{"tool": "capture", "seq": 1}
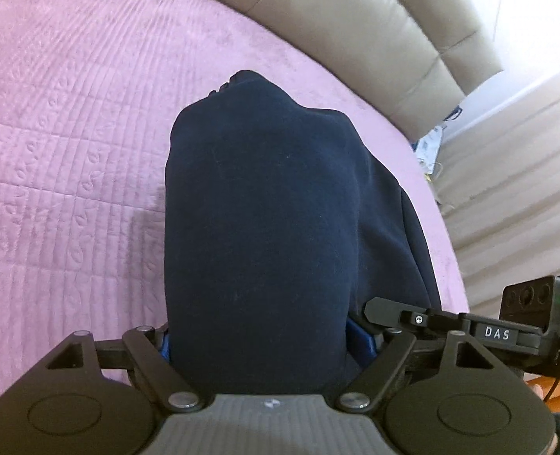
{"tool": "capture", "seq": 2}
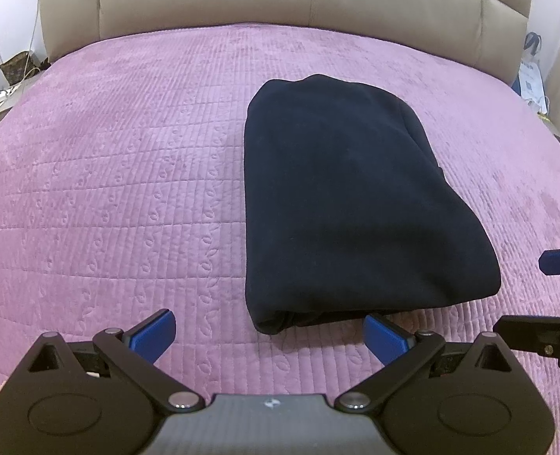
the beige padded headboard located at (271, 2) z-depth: 27 inches.
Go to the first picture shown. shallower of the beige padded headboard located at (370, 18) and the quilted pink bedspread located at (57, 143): The quilted pink bedspread.
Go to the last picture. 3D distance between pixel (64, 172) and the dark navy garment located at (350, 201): 16 inches.
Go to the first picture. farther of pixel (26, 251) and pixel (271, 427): Pixel (26, 251).
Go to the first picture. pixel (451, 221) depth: 55 inches.
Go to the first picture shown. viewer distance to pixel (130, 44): 13 inches.
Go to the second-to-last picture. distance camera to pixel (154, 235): 9 inches.
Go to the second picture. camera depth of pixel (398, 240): 10 inches.
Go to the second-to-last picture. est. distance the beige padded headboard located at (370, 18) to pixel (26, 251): 36 inches.
